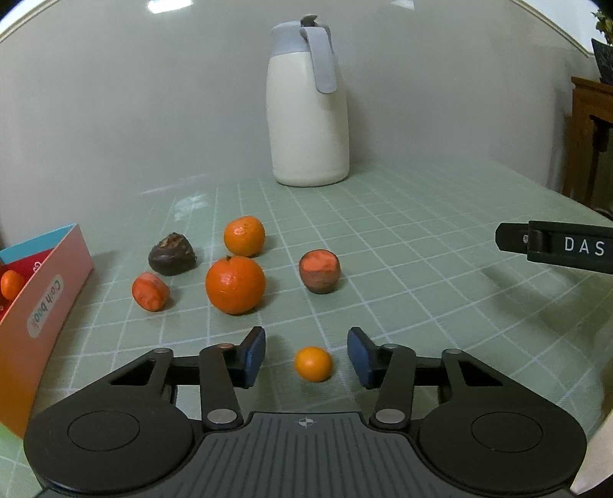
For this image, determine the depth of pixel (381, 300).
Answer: Looks like 19.7 cm.
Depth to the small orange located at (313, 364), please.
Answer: 14.0 cm from the camera.
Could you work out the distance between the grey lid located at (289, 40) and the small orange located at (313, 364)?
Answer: Around 40.2 cm, point to point.
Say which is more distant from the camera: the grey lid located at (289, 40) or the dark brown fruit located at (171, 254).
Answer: The grey lid is farther.
